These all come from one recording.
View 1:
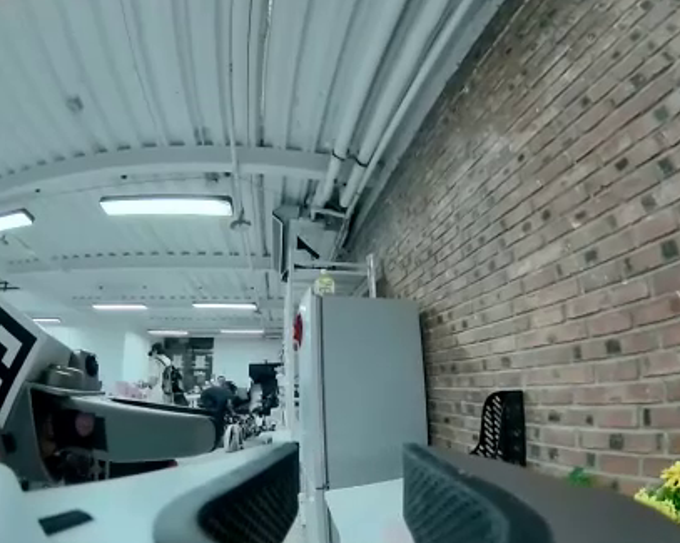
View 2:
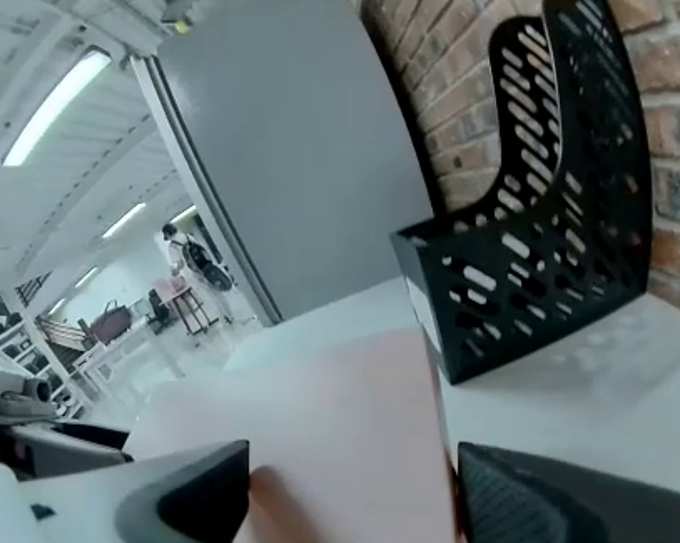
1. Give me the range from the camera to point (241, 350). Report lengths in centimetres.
47.0 cm
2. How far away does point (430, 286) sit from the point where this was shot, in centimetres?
17.1 cm
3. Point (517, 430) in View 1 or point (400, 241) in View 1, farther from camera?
Point (400, 241) in View 1
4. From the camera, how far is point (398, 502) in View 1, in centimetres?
53.2 cm
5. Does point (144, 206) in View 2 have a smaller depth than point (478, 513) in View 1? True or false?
False
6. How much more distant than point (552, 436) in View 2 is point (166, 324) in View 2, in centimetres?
414.3 cm
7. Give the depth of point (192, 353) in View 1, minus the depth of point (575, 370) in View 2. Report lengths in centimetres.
391.1 cm
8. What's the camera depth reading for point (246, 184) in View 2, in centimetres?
59.6 cm
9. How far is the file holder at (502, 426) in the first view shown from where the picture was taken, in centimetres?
61.8 cm
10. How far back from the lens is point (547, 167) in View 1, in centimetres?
63.9 cm
